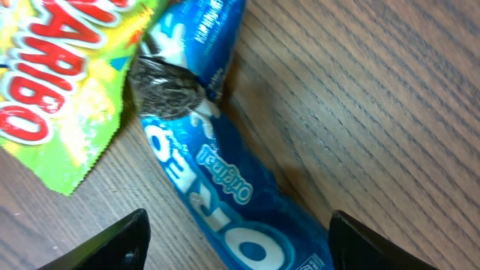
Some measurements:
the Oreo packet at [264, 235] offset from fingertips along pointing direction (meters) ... 0.006
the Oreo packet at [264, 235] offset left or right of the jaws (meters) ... right: 0.012
